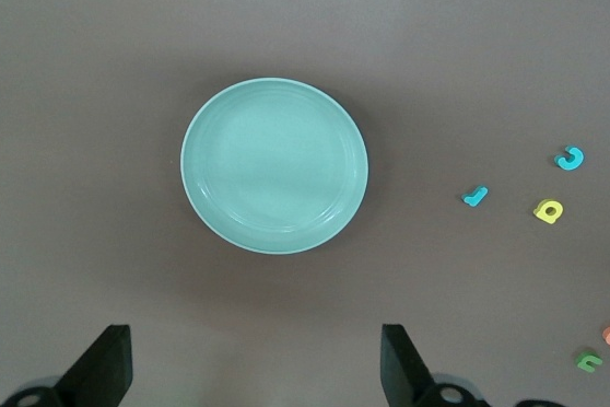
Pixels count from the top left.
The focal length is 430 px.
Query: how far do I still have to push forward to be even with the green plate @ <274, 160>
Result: 0.302m along the approach axis.
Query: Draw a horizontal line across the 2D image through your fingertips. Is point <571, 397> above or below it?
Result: Point <571, 397> appears below the fingertips in the 2D image.
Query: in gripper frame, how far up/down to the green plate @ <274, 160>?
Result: Move the gripper 0.050m up.
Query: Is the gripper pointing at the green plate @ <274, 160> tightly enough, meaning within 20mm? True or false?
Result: false
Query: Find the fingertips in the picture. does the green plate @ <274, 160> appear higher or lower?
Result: In the picture, the green plate @ <274, 160> appears higher than the fingertips.
